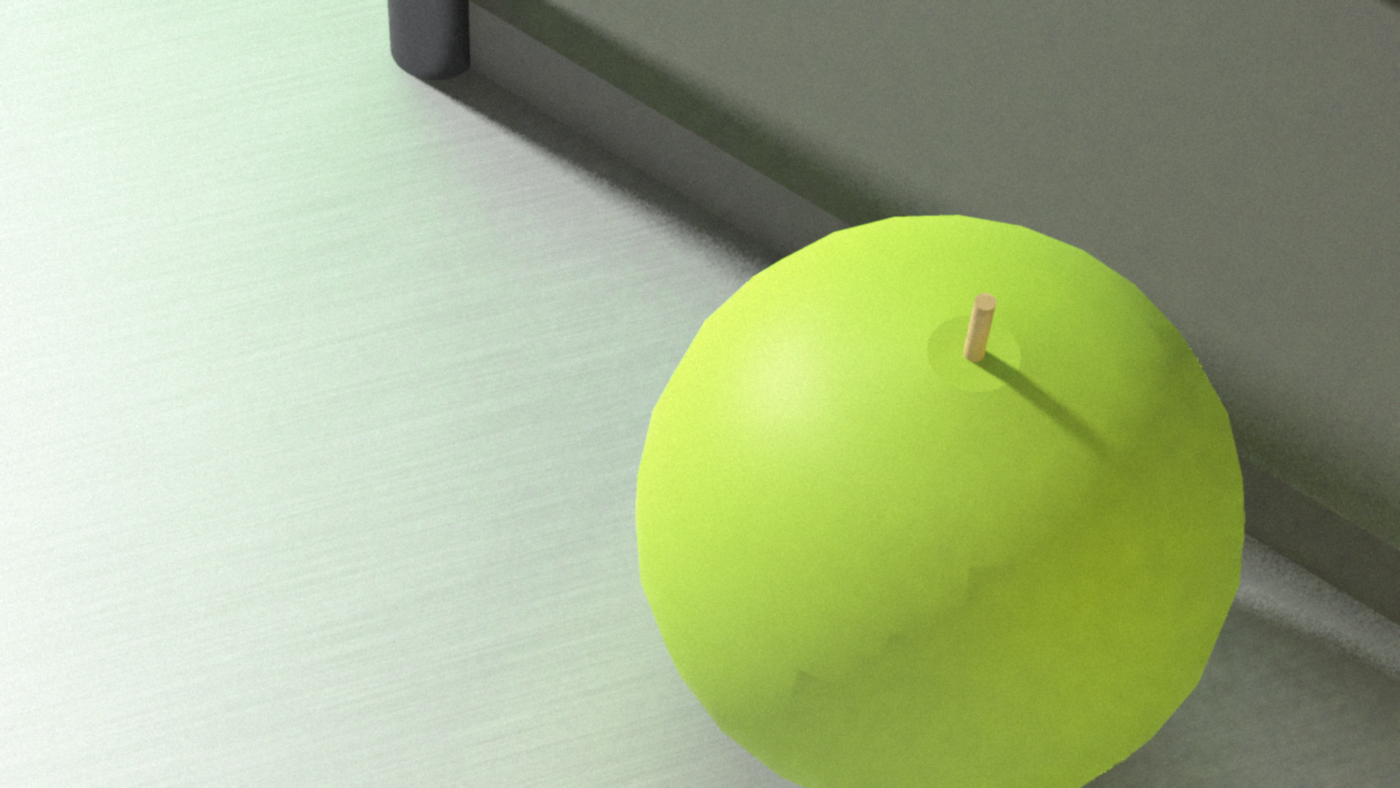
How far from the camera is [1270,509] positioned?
0.389m

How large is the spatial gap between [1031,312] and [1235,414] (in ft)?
0.235

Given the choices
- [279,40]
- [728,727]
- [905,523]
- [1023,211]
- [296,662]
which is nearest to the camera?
[905,523]

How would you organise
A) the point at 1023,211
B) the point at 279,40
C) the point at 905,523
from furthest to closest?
the point at 279,40 > the point at 1023,211 > the point at 905,523

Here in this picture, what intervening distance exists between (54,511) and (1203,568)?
0.163m

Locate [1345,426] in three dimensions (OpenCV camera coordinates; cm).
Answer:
(9.2, 0.5, 38.9)

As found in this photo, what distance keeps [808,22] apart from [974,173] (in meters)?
0.038

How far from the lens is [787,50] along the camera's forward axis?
424 mm

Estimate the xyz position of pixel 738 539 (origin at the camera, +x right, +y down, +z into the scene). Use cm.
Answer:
(0.5, 1.7, 32.4)

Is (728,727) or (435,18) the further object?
(435,18)

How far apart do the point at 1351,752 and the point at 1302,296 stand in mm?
68

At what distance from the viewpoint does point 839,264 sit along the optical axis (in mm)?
337

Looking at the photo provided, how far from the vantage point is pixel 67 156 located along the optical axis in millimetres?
425

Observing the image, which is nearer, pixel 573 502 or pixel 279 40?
pixel 573 502

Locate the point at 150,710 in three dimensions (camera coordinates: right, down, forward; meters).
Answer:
(-0.074, 0.043, 0.371)

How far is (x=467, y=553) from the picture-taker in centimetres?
38.8

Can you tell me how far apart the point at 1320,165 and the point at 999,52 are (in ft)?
0.171

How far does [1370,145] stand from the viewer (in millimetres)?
419

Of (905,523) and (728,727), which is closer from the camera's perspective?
(905,523)

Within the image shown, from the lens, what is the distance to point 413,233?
42.0 cm

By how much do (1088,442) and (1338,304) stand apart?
96 mm

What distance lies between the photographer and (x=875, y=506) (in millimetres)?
317

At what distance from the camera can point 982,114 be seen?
41.9 cm
